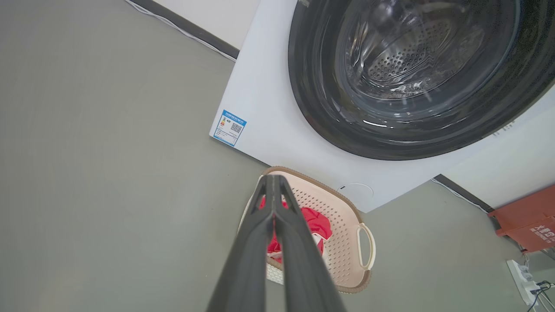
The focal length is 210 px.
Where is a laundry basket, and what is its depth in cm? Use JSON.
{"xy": [317, 197], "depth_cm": 60.1}
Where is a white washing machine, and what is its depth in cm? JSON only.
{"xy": [380, 86], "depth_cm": 50.2}
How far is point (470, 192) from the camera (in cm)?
140.7
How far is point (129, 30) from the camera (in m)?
0.83
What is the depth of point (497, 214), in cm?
146.2
